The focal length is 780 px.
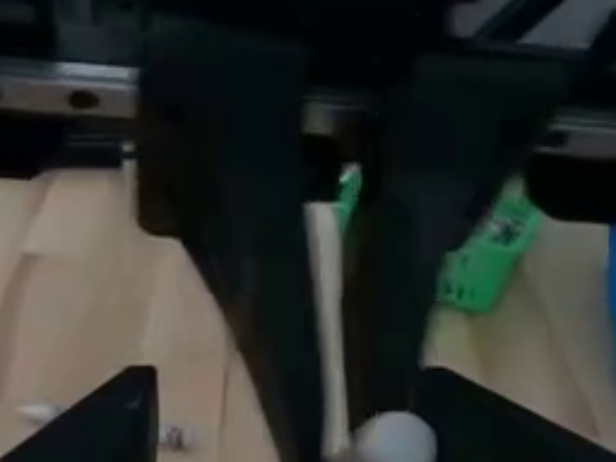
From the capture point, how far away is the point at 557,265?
505 mm

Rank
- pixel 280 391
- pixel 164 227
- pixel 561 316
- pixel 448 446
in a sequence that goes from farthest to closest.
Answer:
pixel 561 316, pixel 164 227, pixel 280 391, pixel 448 446

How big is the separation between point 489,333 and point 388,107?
1.050 feet

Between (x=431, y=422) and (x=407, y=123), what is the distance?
0.205 feet

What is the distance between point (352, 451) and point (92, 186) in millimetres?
509

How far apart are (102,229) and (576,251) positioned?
314 mm

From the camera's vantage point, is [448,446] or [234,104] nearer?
[448,446]

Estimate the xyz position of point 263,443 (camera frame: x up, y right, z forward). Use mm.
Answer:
(-103, -22, 371)

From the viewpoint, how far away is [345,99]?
0.540 feet

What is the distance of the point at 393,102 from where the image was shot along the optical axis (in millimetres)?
146

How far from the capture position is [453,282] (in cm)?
45.3

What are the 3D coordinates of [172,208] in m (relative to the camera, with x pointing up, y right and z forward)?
(0.005, -0.030, 0.167)

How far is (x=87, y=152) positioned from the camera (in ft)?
1.973

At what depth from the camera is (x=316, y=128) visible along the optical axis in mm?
169

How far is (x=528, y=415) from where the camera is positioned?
0.299ft

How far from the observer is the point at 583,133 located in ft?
0.570

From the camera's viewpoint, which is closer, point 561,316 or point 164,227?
point 164,227

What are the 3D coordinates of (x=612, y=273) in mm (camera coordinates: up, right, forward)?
(-22, 156, 420)

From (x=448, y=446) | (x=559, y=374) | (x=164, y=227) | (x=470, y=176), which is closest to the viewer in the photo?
(x=448, y=446)

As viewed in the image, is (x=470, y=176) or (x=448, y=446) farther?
(x=470, y=176)

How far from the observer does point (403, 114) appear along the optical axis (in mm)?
145

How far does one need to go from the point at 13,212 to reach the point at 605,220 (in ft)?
1.477
